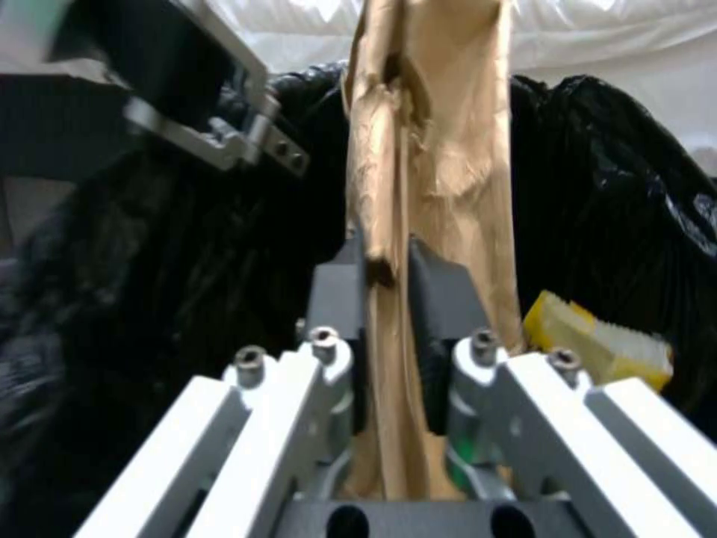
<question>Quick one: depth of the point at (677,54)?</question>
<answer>0.513 metres</answer>
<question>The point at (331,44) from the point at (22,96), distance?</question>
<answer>0.443 metres</answer>
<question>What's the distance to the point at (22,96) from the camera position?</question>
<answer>0.515 metres</answer>
